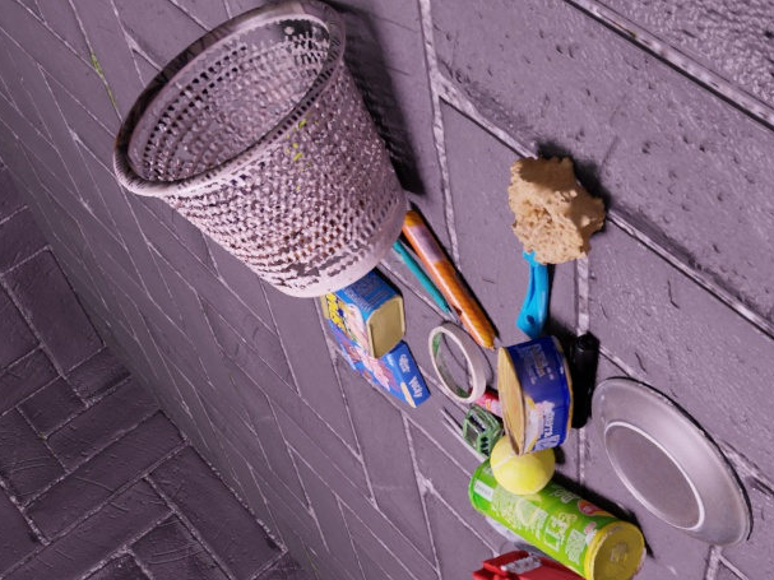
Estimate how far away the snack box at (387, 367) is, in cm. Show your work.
Edges: (326, 331), (428, 386)
Real size ≈ 14.1 cm
Size in the image = sqrt((428 - 326)^2 + (386 - 331)^2) = 116 px
Focal length ≈ 1170 px
Distance = focal length * real size / size in the image = 1170 * 14.1 / 116 = 142.2 cm
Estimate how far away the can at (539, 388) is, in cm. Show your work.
Edges: (525, 341), (542, 450)
Real size ≈ 9.9 cm
Size in the image = sqrt((542 - 525)^2 + (450 - 341)^2) = 110 px
Distance = focal length * real size / size in the image = 1170 * 9.9 / 110 = 105.3 cm
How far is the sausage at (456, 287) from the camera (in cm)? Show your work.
Edges: (405, 216), (493, 350)
Real size ≈ 15.2 cm
Size in the image = sqrt((493 - 405)^2 + (350 - 216)^2) = 160 px
Distance = focal length * real size / size in the image = 1170 * 15.2 / 160 = 111.2 cm
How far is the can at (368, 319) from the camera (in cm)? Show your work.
Edges: (351, 284), (387, 352)
Real size ≈ 8.6 cm
Size in the image = sqrt((387 - 351)^2 + (352 - 284)^2) = 77 px
Distance = focal length * real size / size in the image = 1170 * 8.6 / 77 = 130.7 cm
